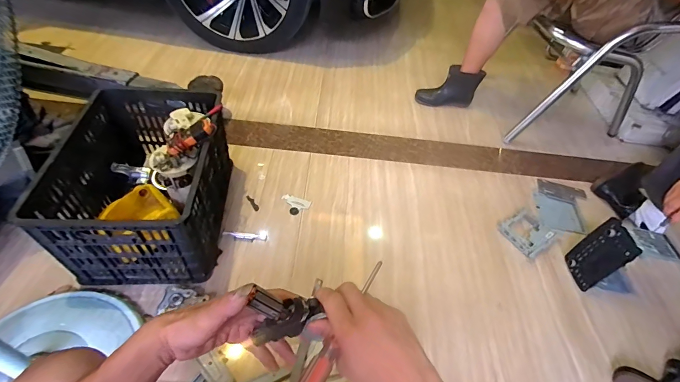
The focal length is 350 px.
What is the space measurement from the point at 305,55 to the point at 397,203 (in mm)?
1051

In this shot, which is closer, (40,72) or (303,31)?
(40,72)

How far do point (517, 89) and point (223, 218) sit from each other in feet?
5.351

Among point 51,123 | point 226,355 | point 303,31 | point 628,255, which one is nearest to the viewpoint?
point 226,355

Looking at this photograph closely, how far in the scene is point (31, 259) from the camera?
34.77 inches

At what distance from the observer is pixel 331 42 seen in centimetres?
190.7

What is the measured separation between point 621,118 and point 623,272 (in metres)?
0.729

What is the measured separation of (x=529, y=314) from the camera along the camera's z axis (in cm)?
95.2

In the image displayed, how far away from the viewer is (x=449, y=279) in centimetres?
99.0

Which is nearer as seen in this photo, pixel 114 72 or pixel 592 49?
pixel 592 49

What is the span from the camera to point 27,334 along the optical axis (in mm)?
748

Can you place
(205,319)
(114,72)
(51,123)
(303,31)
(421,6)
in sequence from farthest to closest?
(421,6) → (303,31) → (114,72) → (51,123) → (205,319)

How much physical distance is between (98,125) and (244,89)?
681 millimetres

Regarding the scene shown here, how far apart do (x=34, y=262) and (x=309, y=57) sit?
1395 mm

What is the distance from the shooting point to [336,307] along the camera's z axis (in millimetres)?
352

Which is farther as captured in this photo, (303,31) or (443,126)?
(303,31)

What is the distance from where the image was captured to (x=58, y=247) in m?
0.748

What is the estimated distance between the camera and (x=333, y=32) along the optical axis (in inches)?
73.42

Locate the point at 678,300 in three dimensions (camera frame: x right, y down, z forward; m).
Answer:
(0.993, 0.322, 1.008)

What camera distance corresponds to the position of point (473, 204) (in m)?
1.159

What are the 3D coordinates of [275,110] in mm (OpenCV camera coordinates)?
(-273, -341, 1482)

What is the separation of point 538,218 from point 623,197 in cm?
36.0

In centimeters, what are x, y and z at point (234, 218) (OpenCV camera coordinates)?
(-32.2, 8.6, 106.4)
